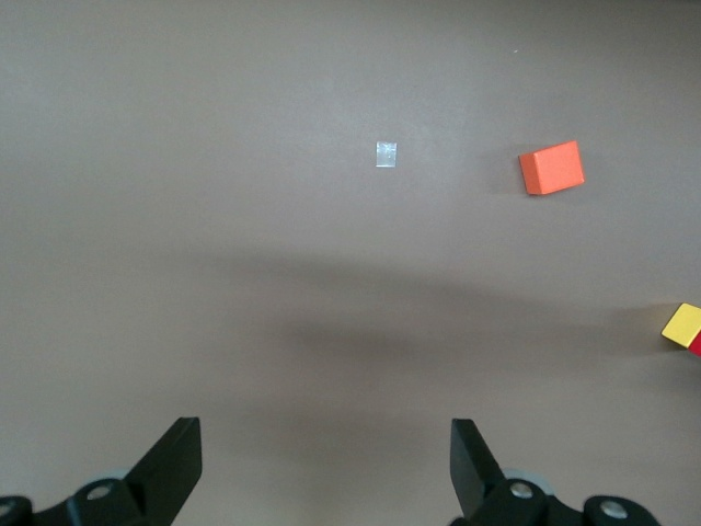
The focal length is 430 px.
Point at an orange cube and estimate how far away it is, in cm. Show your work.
Location: (551, 168)
Edges: (546, 148), (558, 190)
Apparent size = √((558 - 546)² + (190 - 148)²) = 44 px
Real size ≈ 5.0 cm
Distance = focal length · real size / apparent size = 430 · 5.0 / 44 = 48.9 cm
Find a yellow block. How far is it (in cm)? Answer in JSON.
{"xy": [682, 322], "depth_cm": 53.9}
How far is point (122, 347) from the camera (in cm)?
58.9
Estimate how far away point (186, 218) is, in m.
0.55
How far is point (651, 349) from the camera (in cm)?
56.4
